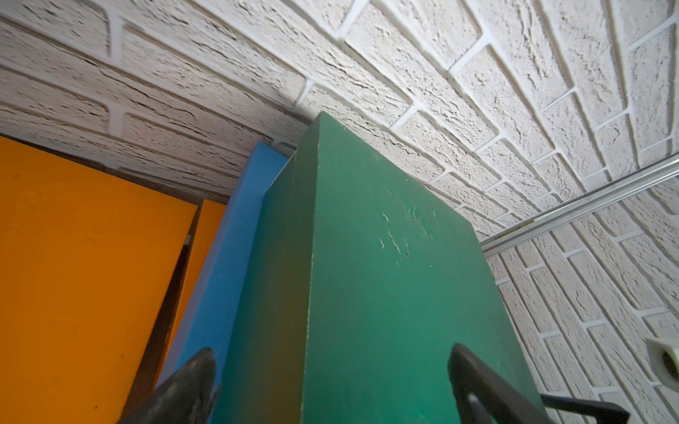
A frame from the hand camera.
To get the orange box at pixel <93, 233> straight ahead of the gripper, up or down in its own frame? down
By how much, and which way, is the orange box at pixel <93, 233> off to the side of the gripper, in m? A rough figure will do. left 0.27 m
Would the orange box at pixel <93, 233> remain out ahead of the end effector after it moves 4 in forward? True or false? true
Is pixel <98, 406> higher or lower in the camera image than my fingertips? lower
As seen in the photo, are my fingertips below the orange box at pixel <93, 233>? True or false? true
